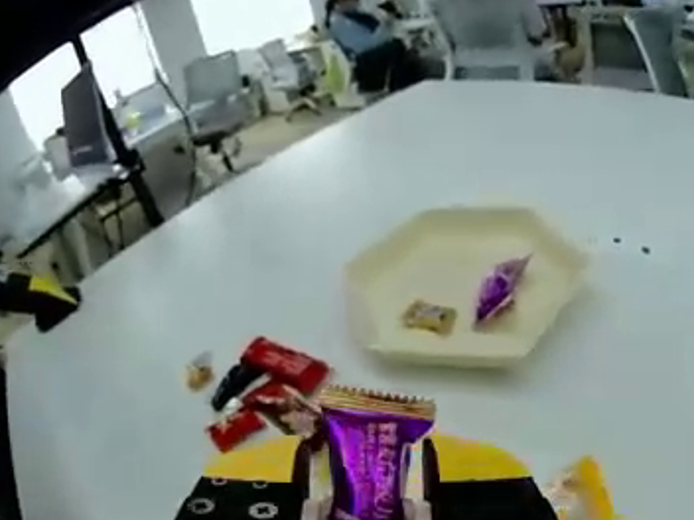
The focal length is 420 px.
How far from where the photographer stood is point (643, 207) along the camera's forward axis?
384 mm

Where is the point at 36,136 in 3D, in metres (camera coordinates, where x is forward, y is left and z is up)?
(3.256, 3.183, 1.209)

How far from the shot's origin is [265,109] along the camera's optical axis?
4792mm

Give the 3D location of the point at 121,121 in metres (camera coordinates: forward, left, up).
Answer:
(2.308, 1.466, 0.878)

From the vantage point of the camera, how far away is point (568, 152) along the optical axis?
1.760 ft

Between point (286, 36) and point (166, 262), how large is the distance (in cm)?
531.8

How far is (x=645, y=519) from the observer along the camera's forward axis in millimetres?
159

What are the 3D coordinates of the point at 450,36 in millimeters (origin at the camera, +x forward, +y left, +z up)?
(1750, -486, 1070)

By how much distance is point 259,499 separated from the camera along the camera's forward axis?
0.07m

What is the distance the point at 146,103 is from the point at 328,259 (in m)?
4.69

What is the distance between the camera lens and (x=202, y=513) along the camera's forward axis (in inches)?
2.61

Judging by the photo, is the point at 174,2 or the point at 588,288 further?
the point at 174,2

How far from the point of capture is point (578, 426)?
9.00 inches

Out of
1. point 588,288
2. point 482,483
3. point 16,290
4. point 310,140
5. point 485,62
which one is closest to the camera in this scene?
point 482,483

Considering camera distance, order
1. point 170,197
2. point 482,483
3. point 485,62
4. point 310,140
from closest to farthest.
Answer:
point 482,483 < point 310,140 < point 485,62 < point 170,197

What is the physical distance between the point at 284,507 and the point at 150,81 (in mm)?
5117

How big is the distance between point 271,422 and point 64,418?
26.4 cm

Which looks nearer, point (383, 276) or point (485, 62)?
point (383, 276)

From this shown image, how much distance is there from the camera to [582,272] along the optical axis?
1.003 ft

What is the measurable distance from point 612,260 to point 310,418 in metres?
0.30

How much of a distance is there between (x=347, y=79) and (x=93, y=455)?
3999 mm

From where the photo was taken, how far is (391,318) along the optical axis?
0.36 metres

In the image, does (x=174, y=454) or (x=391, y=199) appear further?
(x=391, y=199)
